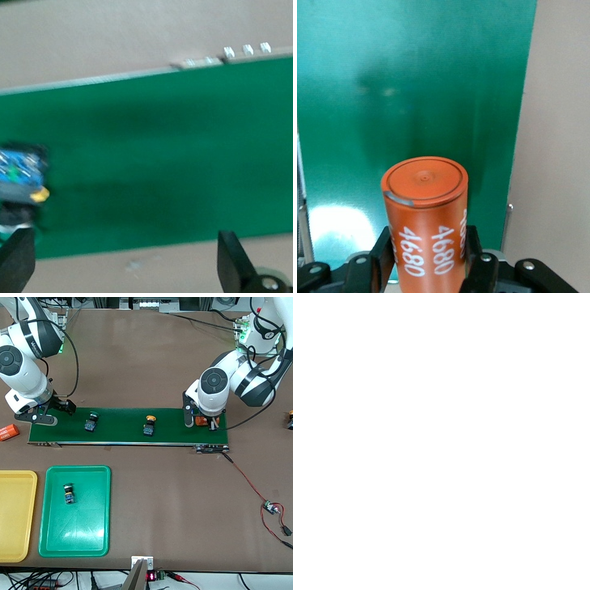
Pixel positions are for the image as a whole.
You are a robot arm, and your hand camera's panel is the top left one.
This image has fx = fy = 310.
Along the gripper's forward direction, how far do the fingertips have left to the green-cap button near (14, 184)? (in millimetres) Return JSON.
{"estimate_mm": 86}

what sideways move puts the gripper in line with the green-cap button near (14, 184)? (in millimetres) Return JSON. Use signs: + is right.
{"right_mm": -96}

